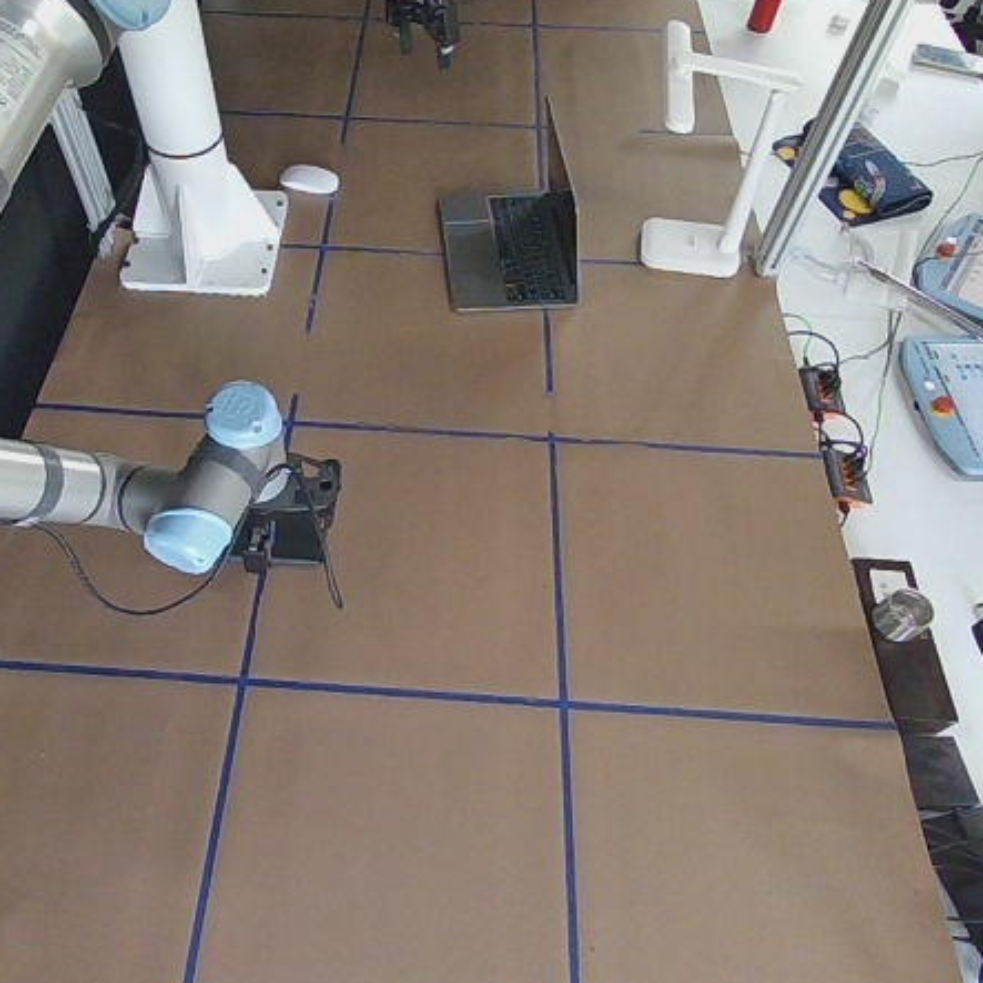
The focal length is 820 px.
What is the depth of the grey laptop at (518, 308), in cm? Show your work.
Real size: about 20.5 cm
Opposite edges: (458, 311), (578, 305)
Size in pixels = sqrt((578 - 458)^2 + (311 - 305)^2) = 120 px
Distance from the camera = focal length * real size / size in pixels = 820 * 20.5 / 120 = 140.1 cm
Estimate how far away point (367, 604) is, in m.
1.083
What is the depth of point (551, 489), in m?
1.188
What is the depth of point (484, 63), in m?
1.850
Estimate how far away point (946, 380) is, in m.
1.401
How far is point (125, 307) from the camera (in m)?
1.397
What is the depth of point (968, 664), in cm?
114.1
